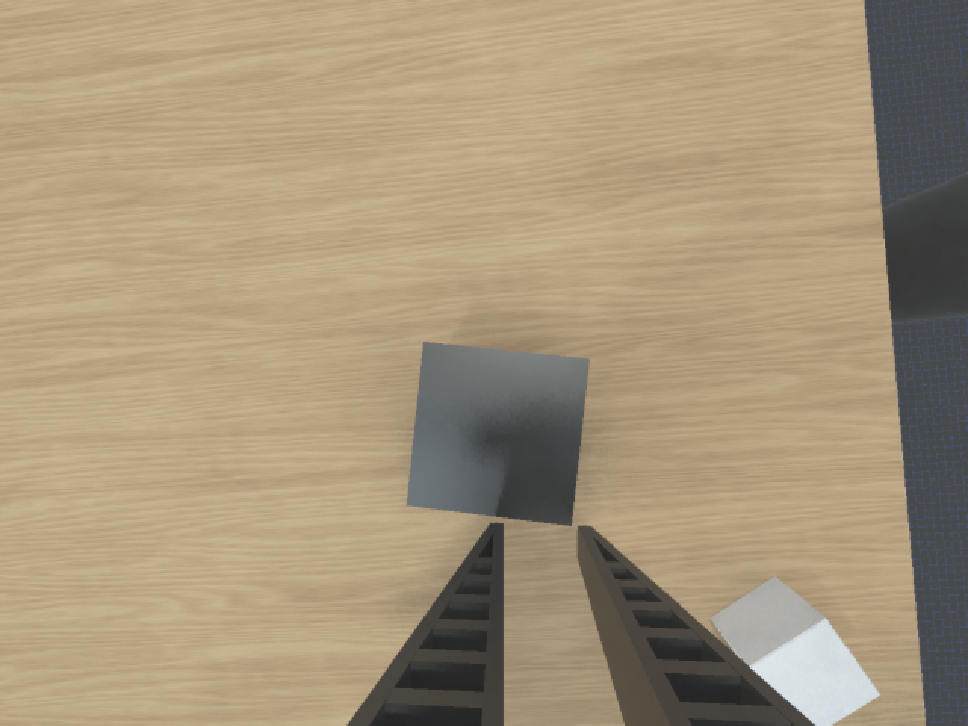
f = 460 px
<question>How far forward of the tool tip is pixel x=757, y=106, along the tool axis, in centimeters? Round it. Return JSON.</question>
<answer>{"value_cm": 7}</answer>
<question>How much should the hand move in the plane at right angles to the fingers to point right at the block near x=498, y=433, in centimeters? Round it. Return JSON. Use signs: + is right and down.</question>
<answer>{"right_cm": -1, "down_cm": -3}</answer>
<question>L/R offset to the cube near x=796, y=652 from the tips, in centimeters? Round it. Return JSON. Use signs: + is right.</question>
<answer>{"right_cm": 10}</answer>
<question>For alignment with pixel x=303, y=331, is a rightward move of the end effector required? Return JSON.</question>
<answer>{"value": false}</answer>
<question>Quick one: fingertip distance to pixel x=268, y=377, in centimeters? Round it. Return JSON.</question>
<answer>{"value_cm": 15}</answer>
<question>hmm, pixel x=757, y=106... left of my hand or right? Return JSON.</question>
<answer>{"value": "right"}</answer>
